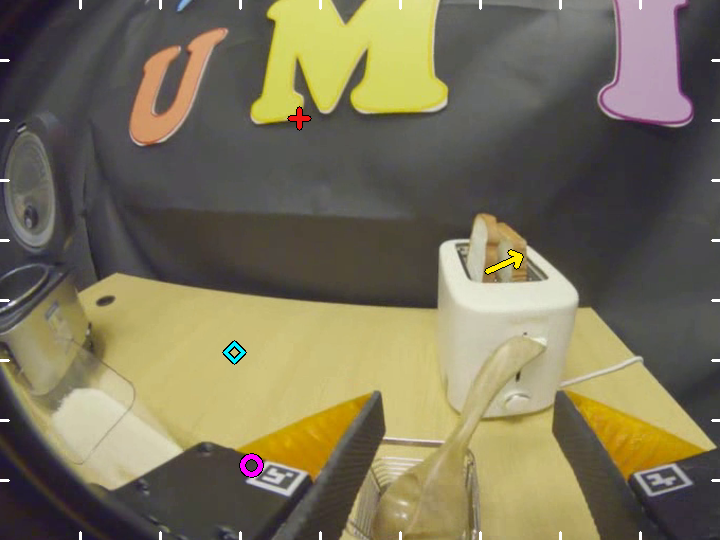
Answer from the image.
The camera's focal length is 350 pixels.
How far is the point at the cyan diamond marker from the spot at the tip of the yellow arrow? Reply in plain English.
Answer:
approx 16.6 inches
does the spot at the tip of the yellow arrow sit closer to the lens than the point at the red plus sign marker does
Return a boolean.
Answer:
true
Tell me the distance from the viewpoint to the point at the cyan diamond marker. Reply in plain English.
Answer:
Somewhere near 19.2 inches.
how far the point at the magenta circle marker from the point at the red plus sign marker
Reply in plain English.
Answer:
The distance is about 22.1 inches.
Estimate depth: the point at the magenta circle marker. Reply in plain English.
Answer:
About 3.2 inches.
